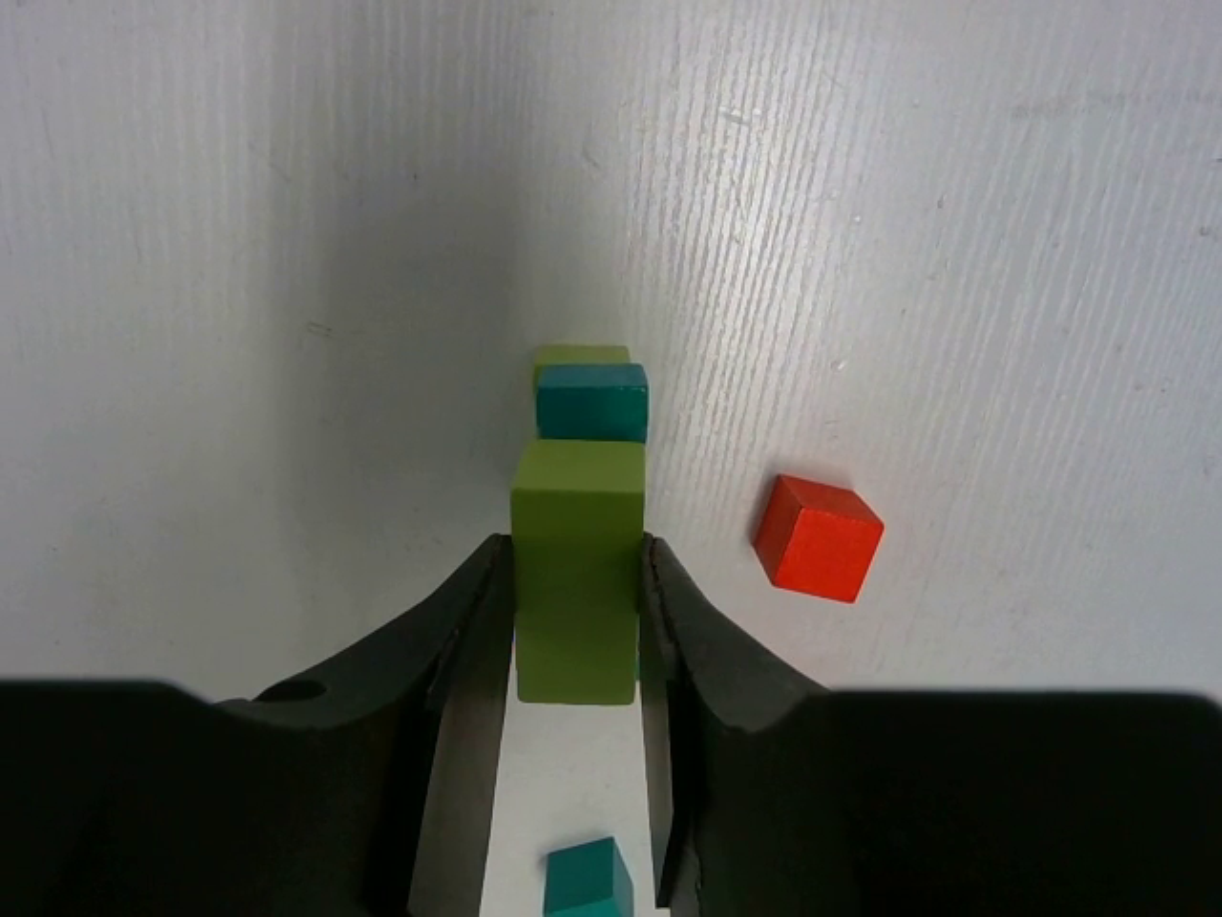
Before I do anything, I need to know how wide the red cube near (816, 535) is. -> About 33 millimetres
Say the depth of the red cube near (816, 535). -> About 202 millimetres
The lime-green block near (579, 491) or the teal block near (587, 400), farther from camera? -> The teal block
